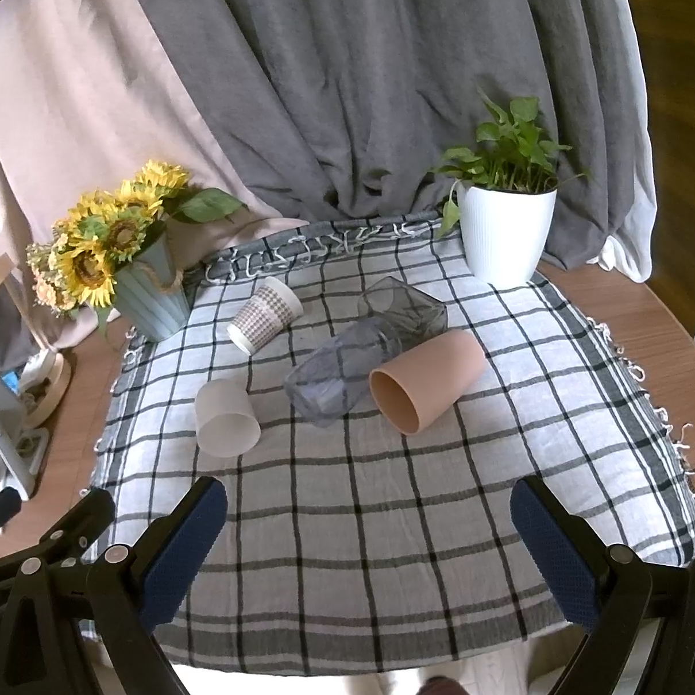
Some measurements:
Checking the white cup at pixel <226, 417> against the patterned paper cup at pixel <266, 314>, the one with less depth is the white cup.
Checking the peach cup at pixel <427, 380> against the sunflower vase at pixel <151, 294>, the one with less depth is the peach cup.
In the real world, the longest dimension of the patterned paper cup at pixel <266, 314> is about 10.2 centimeters.
Between the white potted plant at pixel <507, 231> and the patterned paper cup at pixel <266, 314>, the distance is 33.4 centimeters.
At its longest, the peach cup at pixel <427, 380> measures roughly 12.4 centimeters.
